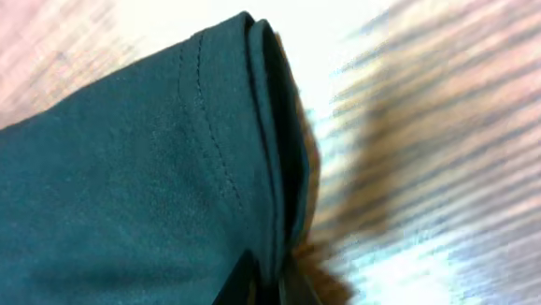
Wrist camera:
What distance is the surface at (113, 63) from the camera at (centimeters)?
approx. 11.1 centimeters
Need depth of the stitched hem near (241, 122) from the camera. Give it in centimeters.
approx. 10.2 centimeters
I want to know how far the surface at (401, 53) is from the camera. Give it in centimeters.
approx. 9.3 centimeters
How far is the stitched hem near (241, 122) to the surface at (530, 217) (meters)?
approx. 0.095 meters
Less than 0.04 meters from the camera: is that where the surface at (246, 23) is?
nope
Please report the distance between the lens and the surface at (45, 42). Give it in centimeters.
approx. 11.5 centimeters
